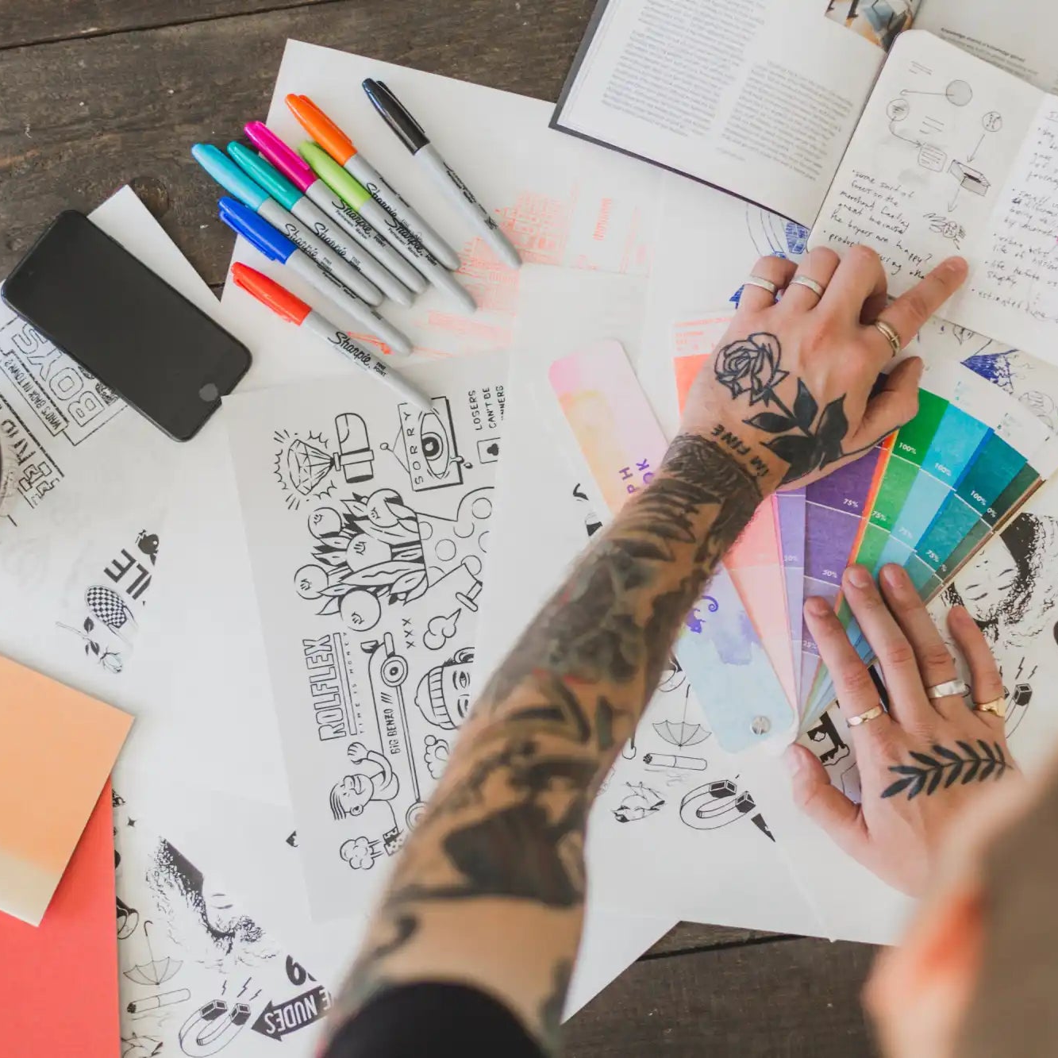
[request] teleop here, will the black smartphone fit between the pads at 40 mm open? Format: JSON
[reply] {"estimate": false}
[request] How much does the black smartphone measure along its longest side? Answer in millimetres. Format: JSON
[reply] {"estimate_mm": 136}
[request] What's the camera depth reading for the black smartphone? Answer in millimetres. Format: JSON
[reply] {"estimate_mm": 719}
